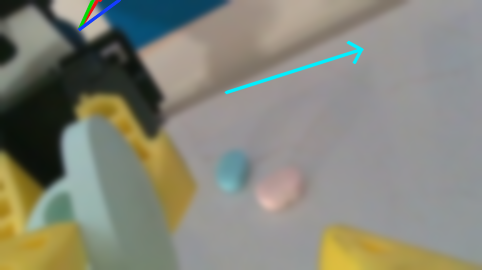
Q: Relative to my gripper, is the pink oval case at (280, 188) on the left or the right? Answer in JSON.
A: {"value": "right"}
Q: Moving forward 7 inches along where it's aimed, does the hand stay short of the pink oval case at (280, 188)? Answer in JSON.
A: {"value": true}
